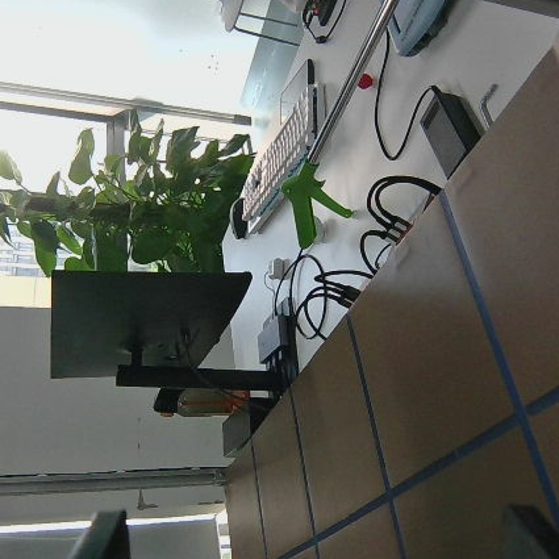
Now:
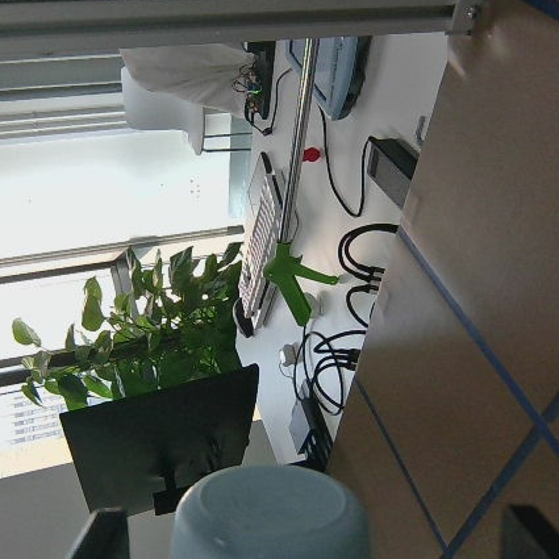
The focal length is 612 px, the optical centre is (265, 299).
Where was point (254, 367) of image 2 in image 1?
[247, 276]
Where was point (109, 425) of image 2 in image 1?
[95, 295]
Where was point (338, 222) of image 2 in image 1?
[369, 158]
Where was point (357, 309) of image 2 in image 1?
[367, 251]
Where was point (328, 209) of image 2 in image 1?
[362, 141]
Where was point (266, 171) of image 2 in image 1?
[308, 81]
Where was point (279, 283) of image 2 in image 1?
[294, 201]
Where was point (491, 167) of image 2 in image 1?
out of view
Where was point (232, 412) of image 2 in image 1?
[213, 311]
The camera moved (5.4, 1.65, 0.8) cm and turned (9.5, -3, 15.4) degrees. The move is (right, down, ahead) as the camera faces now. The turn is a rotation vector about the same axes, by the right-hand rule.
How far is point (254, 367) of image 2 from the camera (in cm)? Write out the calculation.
In image 1: (247, 276)
Lens distortion: small
With the camera's turn undone = (247, 276) rotated by (-9.5, 3, -15.4) degrees = (287, 378)
Parallax in x = 287 − 254 = 33 px
Pixels from centre = 287 − 265 = 22 px
Depth = (focal length × move right − pixels from centre × move ahead) / parallax = (612 × 5.4 − 22 × 0.8) / 33 = (3304.8 − 17.6) / 33 = 3287.2 / 33 = 99.6 cm
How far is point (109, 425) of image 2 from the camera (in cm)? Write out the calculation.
In image 1: (95, 295)
Lens distortion: small
With the camera's turn undone = (95, 295) rotated by (-9.5, 3, -15.4) degrees = (145, 437)
Parallax in x = 145 − 109 = 36 px
Pixels from centre = 145 − 265 = -120 px
Depth = (focal length × move right − pixels from centre × move ahead) / parallax = (612 × 5.4 − (-120) × 0.8) / 36 = (3304.8 − (-96)) / 36 = 3400.8 / 36 = 94.5 cm
